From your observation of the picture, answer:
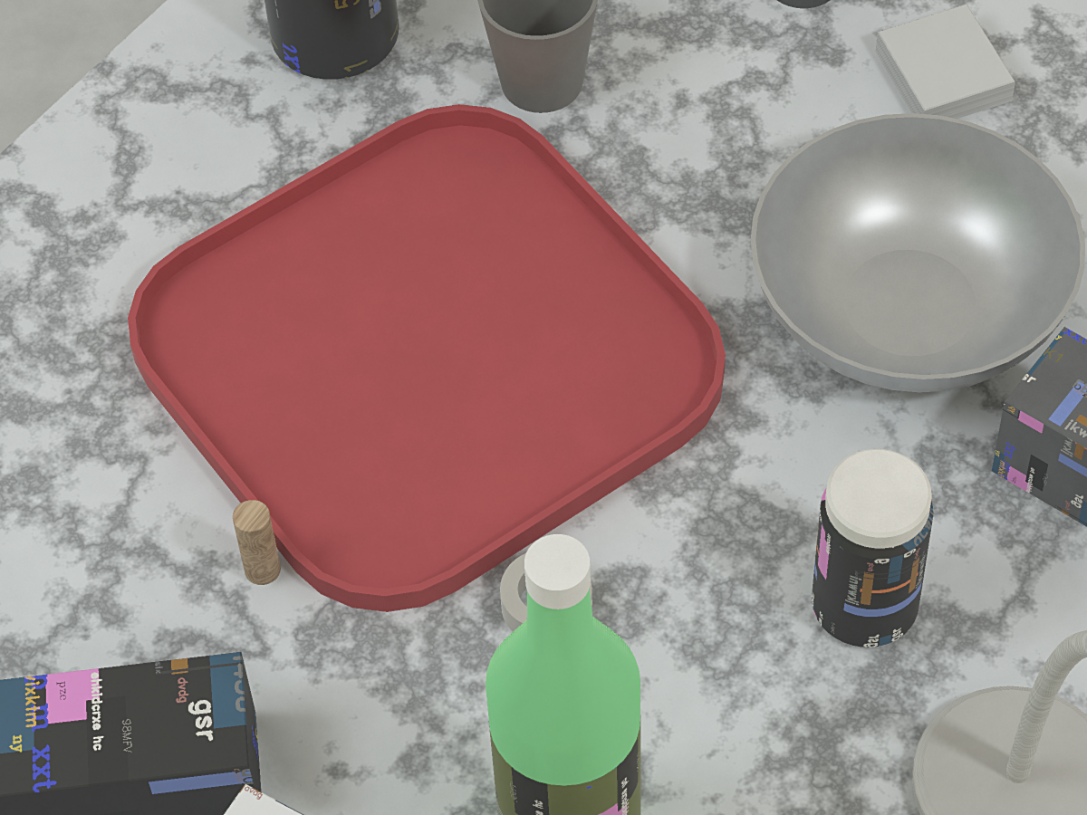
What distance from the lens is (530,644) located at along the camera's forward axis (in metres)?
1.372

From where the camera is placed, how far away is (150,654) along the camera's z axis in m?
1.647

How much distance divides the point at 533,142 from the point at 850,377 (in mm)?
278

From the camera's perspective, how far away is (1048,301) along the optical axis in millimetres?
1727

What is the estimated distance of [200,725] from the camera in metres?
1.539

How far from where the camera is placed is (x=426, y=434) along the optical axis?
1721 mm

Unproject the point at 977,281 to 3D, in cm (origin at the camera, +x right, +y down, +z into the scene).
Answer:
(26.6, -7.7, 177.0)

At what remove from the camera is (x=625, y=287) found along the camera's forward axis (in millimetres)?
1777

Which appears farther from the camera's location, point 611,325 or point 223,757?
point 611,325

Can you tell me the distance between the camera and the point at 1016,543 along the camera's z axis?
1.671 metres

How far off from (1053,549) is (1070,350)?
0.115 meters

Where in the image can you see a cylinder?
[256, 541]

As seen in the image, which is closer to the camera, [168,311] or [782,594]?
[782,594]

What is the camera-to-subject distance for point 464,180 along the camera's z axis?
1827 millimetres

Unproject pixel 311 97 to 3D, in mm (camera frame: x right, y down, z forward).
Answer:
(-150, -201, 1873)

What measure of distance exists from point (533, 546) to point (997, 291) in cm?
53.5

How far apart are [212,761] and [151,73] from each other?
0.548 metres

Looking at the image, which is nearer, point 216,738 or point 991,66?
point 216,738

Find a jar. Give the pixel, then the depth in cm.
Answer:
(871, 548), 154.8 cm
